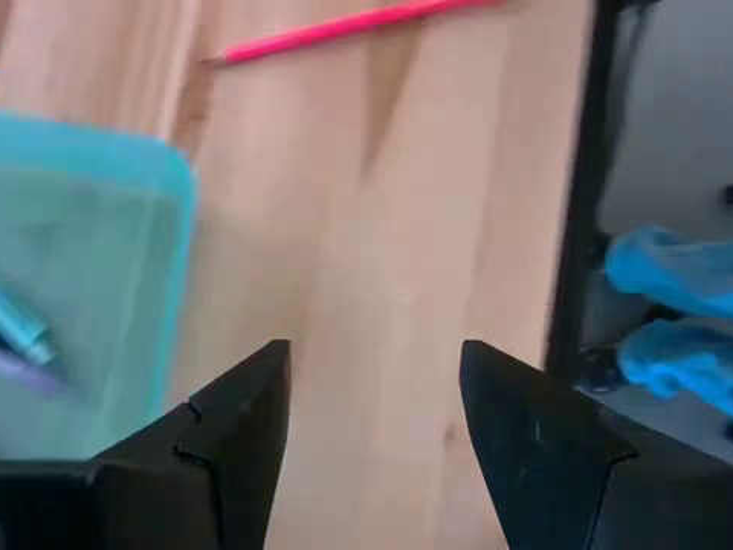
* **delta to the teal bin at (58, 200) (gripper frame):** 15.2 cm left; 0.8 cm up; 14.9 cm forward
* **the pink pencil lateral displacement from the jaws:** 2.6 cm left
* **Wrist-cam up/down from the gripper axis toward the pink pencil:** up
